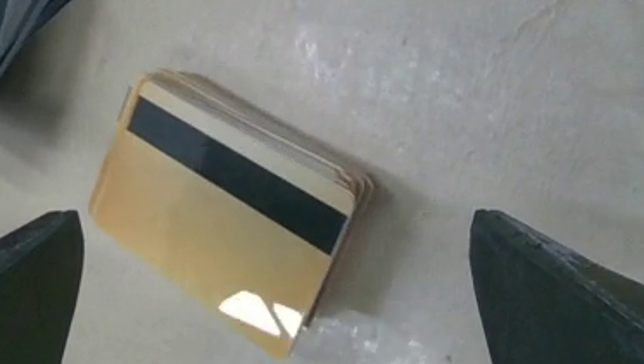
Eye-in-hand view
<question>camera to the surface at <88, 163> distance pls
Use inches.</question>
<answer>approx. 11.8 inches</answer>
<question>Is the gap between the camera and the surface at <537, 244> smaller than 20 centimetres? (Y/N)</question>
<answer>Y</answer>
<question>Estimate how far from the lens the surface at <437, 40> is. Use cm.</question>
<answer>approx. 22.8 centimetres</answer>
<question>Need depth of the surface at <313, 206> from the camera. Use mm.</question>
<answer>approx. 216 millimetres</answer>
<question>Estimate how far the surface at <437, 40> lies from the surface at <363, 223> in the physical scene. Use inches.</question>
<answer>approx. 2.4 inches</answer>
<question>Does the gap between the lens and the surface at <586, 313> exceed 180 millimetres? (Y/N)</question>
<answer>N</answer>
